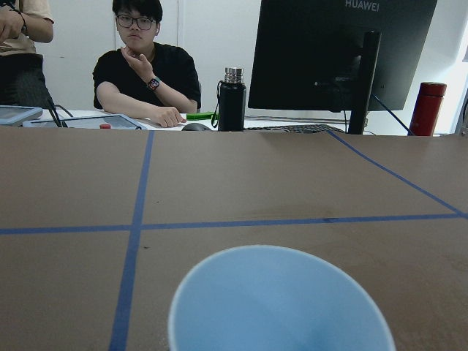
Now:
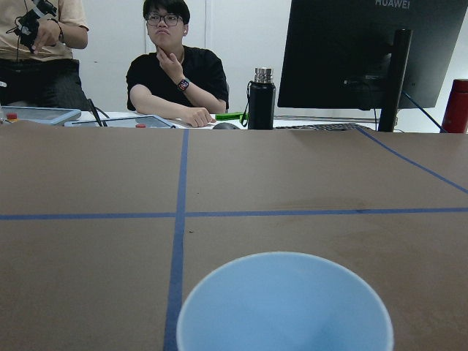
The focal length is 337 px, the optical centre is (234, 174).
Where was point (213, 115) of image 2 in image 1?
[184, 115]
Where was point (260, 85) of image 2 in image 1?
[230, 86]
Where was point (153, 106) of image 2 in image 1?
[120, 105]
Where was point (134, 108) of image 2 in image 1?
[101, 106]
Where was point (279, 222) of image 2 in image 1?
[243, 234]
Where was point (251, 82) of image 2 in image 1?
[221, 82]
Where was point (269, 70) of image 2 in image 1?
[239, 70]
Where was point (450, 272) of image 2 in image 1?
[418, 287]
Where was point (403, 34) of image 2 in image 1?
[372, 36]
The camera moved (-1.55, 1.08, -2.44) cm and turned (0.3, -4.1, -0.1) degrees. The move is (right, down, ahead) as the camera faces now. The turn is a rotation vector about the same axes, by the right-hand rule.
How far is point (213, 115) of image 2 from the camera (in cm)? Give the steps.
Match in image 1: (184, 115)
Lens distortion: small
Corrected for the turn = (184, 115) rotated by (-0.3, 4.1, 0.1) degrees = (209, 117)
Disparity in x = 209 - 213 = -4 px, too small to triangulate
Depth: about 136.3 cm
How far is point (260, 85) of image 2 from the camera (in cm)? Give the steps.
Match in image 1: (230, 86)
Lens distortion: small
Corrected for the turn = (230, 86) rotated by (-0.3, 4.1, 0.1) degrees = (254, 88)
Disparity in x = 254 - 260 = -6 px, too small to triangulate
Depth: about 88.3 cm
